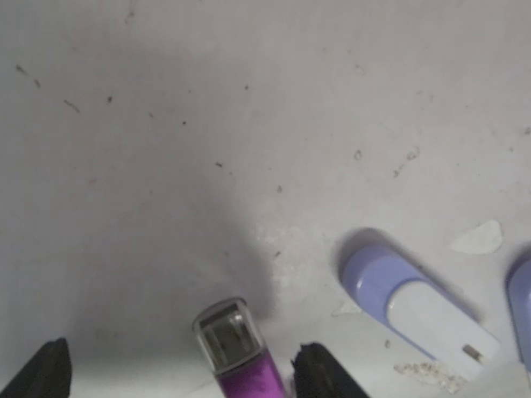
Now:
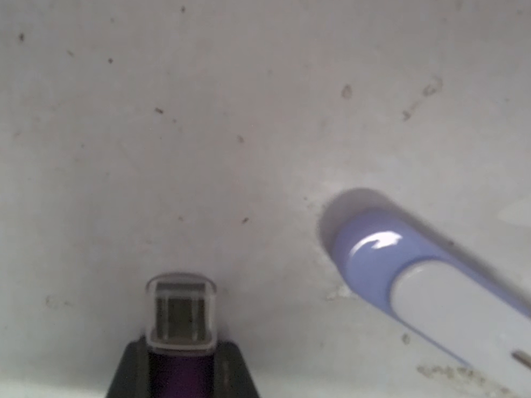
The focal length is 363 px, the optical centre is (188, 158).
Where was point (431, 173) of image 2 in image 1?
[410, 215]
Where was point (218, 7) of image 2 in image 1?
[273, 88]
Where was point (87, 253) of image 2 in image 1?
[141, 286]
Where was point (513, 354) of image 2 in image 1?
[463, 348]
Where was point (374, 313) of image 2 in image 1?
[369, 324]
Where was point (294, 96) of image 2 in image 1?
[322, 156]
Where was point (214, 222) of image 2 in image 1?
[253, 256]
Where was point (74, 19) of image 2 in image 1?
[158, 88]
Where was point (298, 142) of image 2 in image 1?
[322, 192]
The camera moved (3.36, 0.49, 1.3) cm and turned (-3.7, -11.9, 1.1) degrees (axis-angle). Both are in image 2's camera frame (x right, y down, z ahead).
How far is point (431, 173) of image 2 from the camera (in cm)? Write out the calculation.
Same point in image 1: (410, 215)
Lens distortion: small
Without the rotation = (410, 215) rotated by (3.7, 11.9, -1.1) degrees = (529, 193)
Disparity in x = 529 - 431 = 98 px
Pixels from centre = 529 - 188 = 341 px
Depth = (focal length * move right - pixels from centre * move ahead) / disparity = (363 * 3.36 - 341 * 1.3) / 98 = (1219.68 - 443.3) / 98 = 776.38 / 98 = 7.9 cm
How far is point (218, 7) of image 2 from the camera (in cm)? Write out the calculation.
Same point in image 1: (273, 88)
Lens distortion: small, but non-square pixels can throw off triangulation
Estimated depth ≈ 7.1 cm
